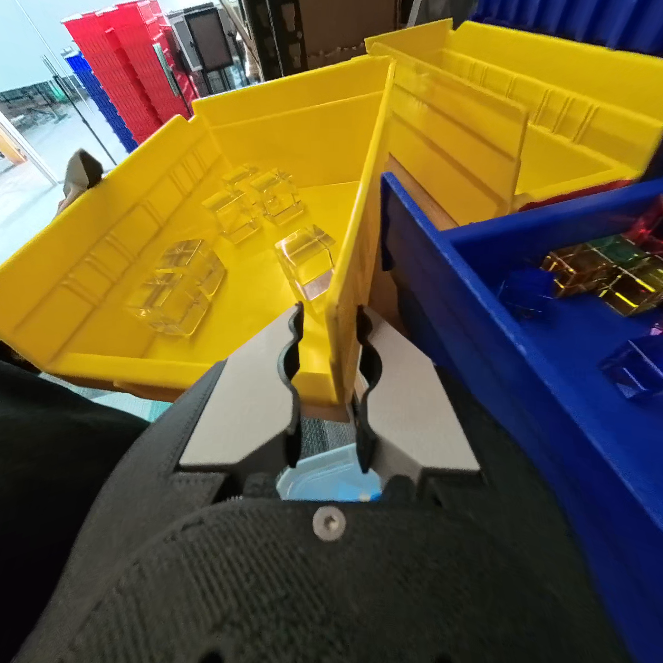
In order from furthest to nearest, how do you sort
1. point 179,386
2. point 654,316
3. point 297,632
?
point 654,316
point 179,386
point 297,632

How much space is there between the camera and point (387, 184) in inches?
4.98

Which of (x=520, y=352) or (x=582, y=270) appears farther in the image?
(x=582, y=270)

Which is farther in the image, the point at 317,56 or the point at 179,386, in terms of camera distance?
the point at 317,56

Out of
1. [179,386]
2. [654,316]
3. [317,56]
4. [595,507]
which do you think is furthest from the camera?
[317,56]

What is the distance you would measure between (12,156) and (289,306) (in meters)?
6.71

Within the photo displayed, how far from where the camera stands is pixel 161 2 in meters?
2.71

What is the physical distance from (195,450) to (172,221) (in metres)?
0.26

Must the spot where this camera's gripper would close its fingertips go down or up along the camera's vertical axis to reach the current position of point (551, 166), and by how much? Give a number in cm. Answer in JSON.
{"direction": "up", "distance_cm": 12.8}

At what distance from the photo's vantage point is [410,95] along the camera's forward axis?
26.5 centimetres

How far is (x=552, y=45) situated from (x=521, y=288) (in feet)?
0.69

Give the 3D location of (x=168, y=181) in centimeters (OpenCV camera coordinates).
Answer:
(-15.2, -14.0, 25.9)

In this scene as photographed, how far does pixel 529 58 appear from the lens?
0.24 m

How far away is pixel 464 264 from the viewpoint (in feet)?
0.29

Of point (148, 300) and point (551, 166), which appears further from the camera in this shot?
point (551, 166)

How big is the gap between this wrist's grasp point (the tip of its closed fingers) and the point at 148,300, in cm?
15.3

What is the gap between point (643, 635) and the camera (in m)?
0.06

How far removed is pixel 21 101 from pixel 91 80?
6.575 feet

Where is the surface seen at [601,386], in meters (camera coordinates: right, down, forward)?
(0.153, 0.031, 0.158)

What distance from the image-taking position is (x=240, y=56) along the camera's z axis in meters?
2.29

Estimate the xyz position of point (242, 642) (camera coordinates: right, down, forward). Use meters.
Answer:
(-0.012, 0.042, 0.038)

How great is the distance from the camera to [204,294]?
241 mm

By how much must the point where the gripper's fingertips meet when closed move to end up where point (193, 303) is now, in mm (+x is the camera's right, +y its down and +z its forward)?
(-115, -9, 79)

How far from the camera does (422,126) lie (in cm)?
26.2

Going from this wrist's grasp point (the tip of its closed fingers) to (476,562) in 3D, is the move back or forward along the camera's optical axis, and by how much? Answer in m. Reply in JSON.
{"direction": "back", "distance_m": 0.107}

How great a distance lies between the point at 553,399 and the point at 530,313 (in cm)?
15.2

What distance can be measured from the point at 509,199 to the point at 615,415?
0.14 m
